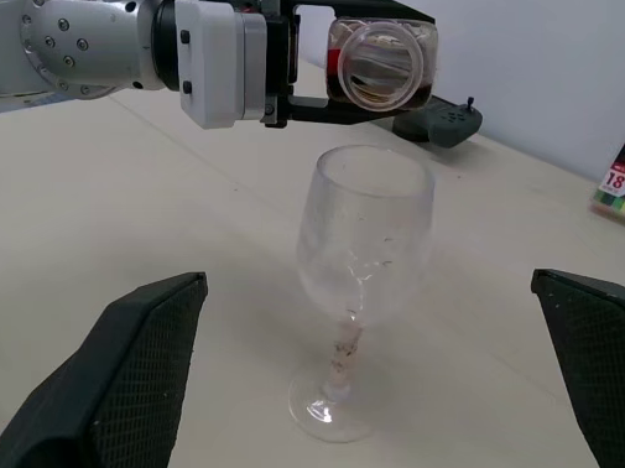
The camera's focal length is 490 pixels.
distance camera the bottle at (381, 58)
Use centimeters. 24.6 cm
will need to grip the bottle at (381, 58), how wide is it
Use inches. 2.2 in
